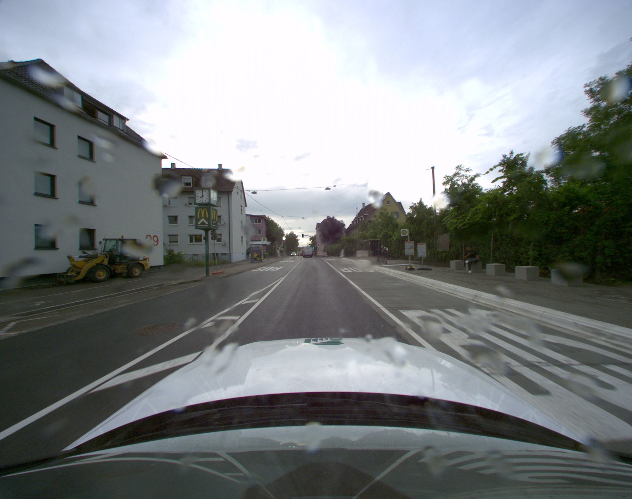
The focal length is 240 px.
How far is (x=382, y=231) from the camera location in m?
39.0

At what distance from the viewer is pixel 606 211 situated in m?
7.77

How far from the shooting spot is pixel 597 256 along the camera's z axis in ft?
26.0

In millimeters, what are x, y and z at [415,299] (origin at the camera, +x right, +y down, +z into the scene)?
(2873, 1523, 7135)

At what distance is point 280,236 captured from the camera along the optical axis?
65630mm

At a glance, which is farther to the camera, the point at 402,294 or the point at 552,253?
the point at 552,253

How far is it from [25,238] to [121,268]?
4238mm

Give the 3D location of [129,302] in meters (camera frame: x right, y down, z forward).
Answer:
(-6.43, 1.82, 7.97)

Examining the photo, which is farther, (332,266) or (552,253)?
(332,266)

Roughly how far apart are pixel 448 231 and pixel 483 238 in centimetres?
418

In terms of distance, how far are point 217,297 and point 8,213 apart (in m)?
12.3

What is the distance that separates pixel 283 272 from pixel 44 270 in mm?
12851

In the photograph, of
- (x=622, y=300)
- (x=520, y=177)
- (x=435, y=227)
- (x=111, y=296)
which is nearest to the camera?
(x=622, y=300)

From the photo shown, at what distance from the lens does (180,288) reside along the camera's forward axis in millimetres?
10984

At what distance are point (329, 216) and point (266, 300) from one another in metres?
61.9

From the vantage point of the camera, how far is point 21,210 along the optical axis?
1189cm

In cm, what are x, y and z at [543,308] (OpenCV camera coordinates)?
(491, 131, 520)

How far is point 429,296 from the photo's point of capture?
298 inches

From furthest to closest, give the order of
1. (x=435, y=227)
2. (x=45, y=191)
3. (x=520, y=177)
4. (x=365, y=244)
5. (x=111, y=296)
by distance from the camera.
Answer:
(x=365, y=244)
(x=435, y=227)
(x=45, y=191)
(x=520, y=177)
(x=111, y=296)

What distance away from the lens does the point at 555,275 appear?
313 inches

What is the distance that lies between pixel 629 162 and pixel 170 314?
46.7 ft

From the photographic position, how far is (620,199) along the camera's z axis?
23.8 feet
